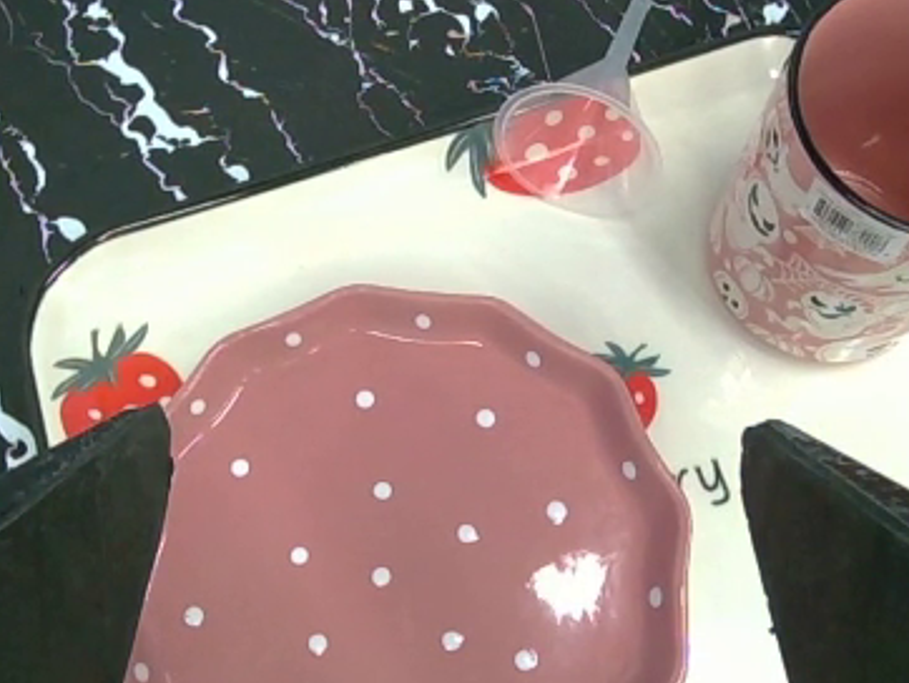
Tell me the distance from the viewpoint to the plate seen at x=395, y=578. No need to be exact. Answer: 13 in.
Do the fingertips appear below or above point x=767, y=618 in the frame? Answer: The fingertips appear above point x=767, y=618 in the frame.
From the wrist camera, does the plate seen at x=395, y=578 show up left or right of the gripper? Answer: Left for the plate seen at x=395, y=578.
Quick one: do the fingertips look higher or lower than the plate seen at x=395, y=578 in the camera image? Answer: The fingertips are higher in the camera image.
